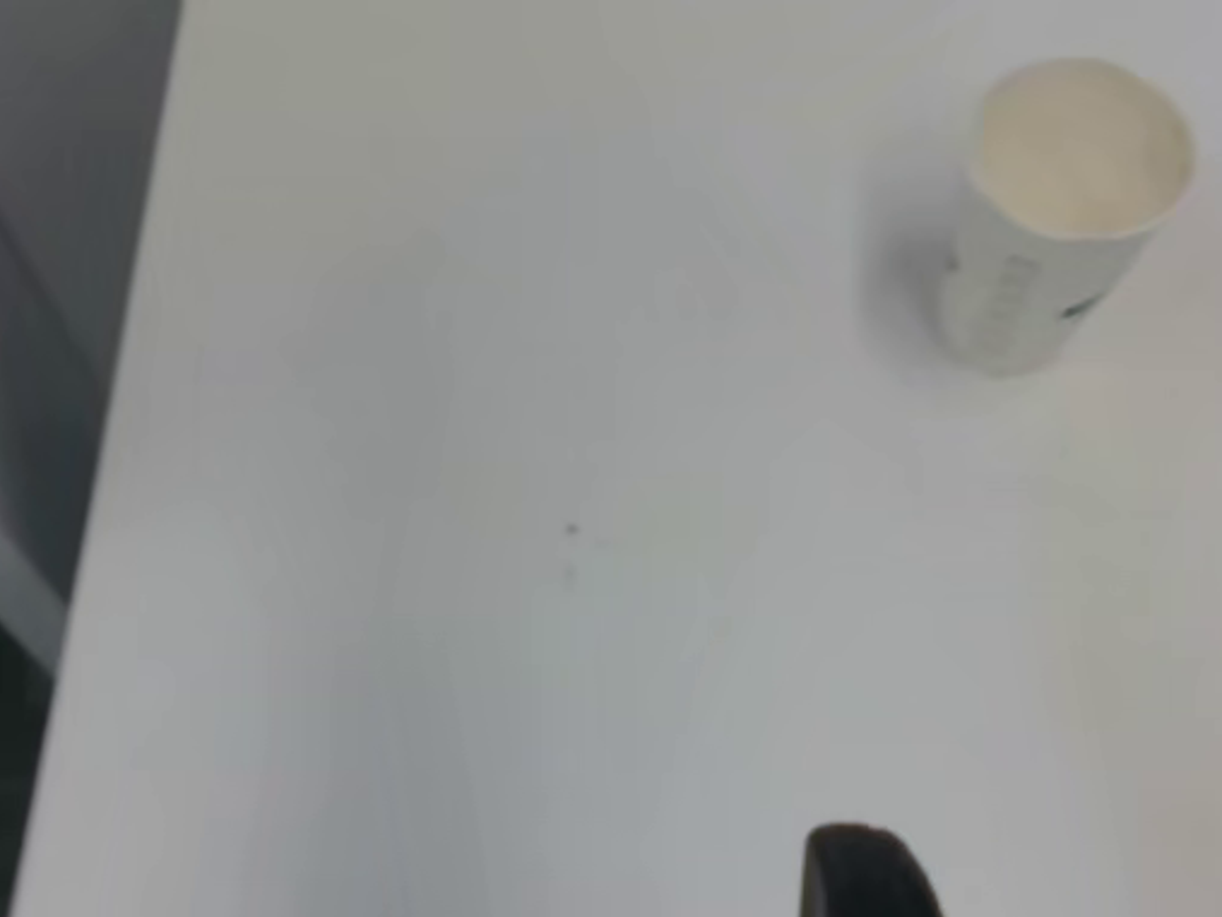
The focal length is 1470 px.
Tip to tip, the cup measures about 12.6 centimetres.
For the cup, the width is 7.5 centimetres.
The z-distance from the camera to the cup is 61.2 centimetres.
